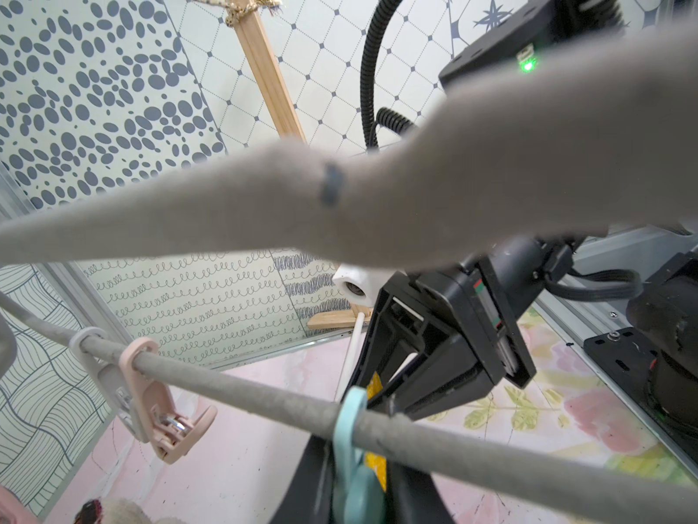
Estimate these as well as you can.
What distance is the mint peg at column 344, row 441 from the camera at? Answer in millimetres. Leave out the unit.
66
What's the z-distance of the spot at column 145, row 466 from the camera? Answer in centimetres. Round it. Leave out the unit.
41
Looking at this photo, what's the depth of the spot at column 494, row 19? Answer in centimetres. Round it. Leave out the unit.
38
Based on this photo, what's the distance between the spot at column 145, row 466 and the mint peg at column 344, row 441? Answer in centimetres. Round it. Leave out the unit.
50
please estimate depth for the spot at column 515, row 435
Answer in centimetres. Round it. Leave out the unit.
31
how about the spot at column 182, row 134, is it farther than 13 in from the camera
Yes
